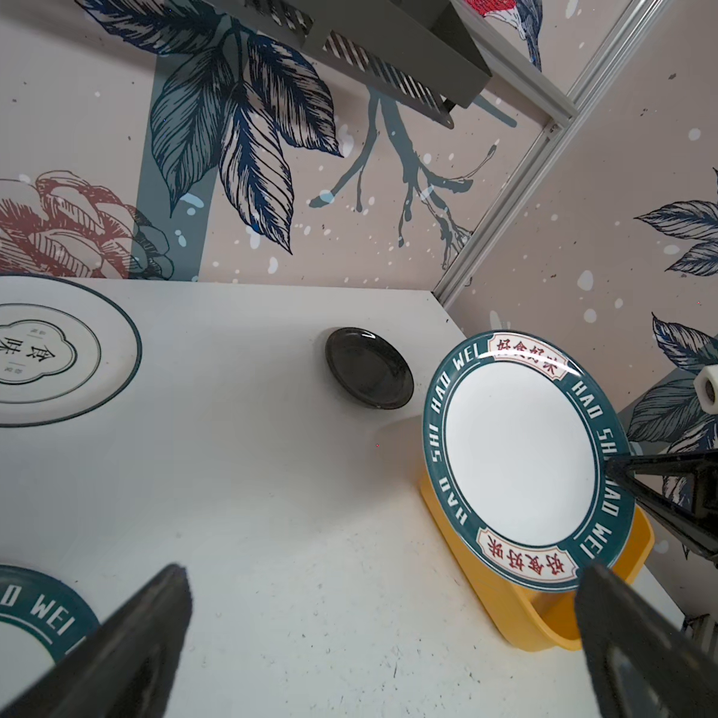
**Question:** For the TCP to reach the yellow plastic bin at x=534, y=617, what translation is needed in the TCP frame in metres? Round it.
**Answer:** right 0.15 m, then down 0.30 m, then forward 0.18 m

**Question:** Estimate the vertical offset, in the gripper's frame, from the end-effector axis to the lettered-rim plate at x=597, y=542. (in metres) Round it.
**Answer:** down 0.16 m

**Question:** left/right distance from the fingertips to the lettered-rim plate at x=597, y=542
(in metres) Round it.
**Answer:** right 0.16 m

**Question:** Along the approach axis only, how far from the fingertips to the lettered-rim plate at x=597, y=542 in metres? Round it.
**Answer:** roughly 0.14 m

